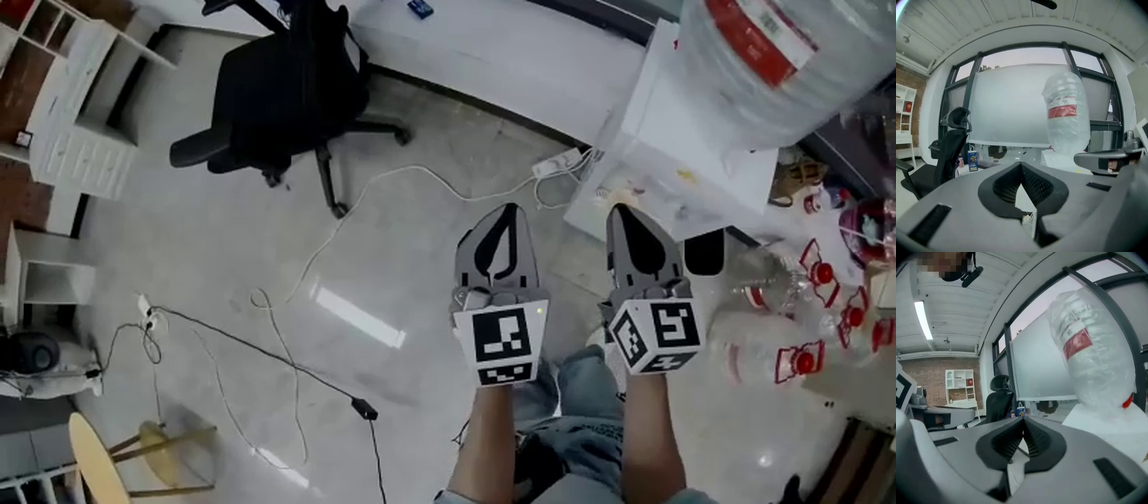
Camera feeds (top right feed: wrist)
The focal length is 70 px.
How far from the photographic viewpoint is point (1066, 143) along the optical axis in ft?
1.10

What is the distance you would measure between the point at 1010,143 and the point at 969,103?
96.0 cm

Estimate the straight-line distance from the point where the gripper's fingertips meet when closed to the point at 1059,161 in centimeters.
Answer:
30.0

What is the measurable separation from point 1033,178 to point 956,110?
634mm

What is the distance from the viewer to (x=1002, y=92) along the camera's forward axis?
0.99m

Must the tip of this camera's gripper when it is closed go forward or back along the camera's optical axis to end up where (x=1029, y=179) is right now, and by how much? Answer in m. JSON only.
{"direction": "back", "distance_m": 0.027}

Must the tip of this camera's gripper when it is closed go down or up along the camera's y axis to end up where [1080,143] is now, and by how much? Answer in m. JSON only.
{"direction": "down", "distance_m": 0.032}

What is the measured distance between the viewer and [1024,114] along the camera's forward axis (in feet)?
3.11

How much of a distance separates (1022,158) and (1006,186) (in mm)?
985

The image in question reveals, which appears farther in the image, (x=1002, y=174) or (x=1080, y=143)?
(x=1080, y=143)

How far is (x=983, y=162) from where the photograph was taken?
1.06 meters

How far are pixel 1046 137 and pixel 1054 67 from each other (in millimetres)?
1026

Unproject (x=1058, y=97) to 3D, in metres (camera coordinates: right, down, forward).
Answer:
(0.184, -0.146, 0.344)

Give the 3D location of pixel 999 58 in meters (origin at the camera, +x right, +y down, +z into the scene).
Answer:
(-0.407, -1.255, 1.059)

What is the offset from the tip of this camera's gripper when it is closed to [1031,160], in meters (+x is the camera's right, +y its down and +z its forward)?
(0.121, 0.424, 0.854)

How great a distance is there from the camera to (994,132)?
101.4cm

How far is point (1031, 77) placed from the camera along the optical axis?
931 millimetres

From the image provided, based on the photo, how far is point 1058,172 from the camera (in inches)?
2.86

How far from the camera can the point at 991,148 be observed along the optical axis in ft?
3.48

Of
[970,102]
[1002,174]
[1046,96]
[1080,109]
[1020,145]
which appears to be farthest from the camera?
[970,102]

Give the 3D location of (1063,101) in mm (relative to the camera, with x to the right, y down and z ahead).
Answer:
(203, -121, 327)

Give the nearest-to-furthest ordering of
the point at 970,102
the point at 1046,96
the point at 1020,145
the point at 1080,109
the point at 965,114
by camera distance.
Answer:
the point at 1080,109, the point at 1046,96, the point at 965,114, the point at 1020,145, the point at 970,102

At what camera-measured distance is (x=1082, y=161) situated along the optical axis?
9.9cm

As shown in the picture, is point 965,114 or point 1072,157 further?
point 965,114

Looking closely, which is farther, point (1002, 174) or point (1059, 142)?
point (1059, 142)

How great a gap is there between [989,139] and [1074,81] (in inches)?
43.80

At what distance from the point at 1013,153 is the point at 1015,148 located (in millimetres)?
73
